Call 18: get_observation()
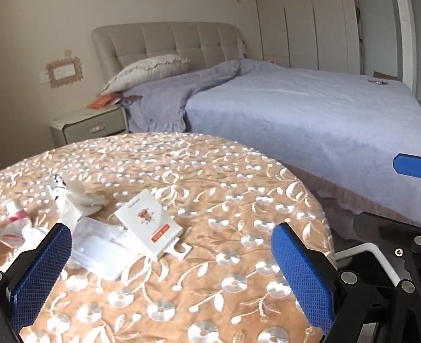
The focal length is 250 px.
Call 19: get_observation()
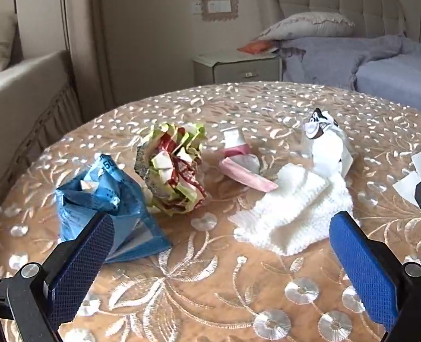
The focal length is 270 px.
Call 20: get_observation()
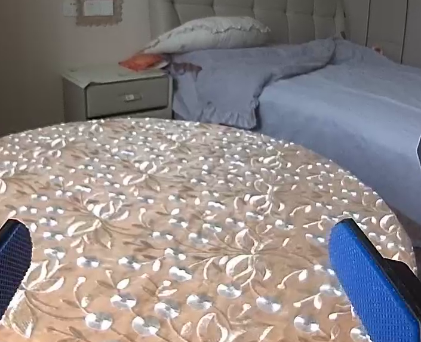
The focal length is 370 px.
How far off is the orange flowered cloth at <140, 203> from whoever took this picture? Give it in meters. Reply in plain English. The distance between the camera and the orange flowered cloth at <140, 203> comes out to 0.51 meters.
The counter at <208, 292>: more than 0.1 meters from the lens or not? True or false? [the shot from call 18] true
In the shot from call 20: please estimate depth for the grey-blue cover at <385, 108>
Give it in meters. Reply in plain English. Along the camera's viewing axis, the grey-blue cover at <385, 108> is 1.24 meters out.
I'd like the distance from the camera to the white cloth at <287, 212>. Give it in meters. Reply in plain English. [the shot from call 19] The depth at the white cloth at <287, 212> is 0.21 meters.
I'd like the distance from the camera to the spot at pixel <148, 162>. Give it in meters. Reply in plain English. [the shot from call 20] From the lens, the spot at pixel <148, 162> is about 0.64 meters away.
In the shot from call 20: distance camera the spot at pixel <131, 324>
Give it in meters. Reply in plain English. Measured from the camera, the spot at pixel <131, 324> is 0.32 meters away.
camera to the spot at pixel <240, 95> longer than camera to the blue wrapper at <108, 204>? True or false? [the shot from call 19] true
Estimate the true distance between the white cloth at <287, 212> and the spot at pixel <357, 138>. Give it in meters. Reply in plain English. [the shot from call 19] The real-world distance between the white cloth at <287, 212> and the spot at pixel <357, 138> is approximately 0.23 meters.
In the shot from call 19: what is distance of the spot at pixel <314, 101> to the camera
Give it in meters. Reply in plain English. Measured from the camera, the spot at pixel <314, 101> is 0.51 meters away.
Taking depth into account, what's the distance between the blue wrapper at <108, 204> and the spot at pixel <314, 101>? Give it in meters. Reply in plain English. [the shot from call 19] The real-world distance between the blue wrapper at <108, 204> and the spot at pixel <314, 101> is approximately 0.47 meters.
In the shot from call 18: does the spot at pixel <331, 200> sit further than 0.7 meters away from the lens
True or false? true
